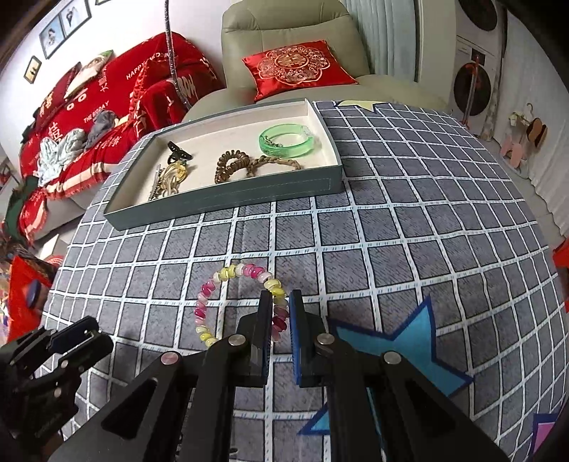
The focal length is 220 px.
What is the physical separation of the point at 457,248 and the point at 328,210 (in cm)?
13.5

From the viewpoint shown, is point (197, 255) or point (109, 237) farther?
point (109, 237)

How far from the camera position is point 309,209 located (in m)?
0.21

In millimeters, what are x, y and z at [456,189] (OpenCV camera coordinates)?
(216, -65, 195)

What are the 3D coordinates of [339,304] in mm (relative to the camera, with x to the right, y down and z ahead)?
(45, 45, 151)

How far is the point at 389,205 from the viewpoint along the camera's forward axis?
195 mm

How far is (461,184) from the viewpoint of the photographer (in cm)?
19.8

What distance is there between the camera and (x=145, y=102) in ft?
2.06

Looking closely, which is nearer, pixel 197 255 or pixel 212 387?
pixel 212 387

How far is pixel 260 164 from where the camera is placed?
25.4 cm

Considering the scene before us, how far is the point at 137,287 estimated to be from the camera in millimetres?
185

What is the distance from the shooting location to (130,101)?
3.252 feet

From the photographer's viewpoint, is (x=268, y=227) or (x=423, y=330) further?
(x=268, y=227)

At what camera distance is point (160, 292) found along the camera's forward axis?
17.9cm

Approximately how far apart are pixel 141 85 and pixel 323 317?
3.827 ft

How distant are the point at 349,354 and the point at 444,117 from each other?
513 mm

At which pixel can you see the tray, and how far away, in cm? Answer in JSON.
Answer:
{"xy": [227, 202], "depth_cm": 21.5}

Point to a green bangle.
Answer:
[286,140]

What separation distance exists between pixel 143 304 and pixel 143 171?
237 mm
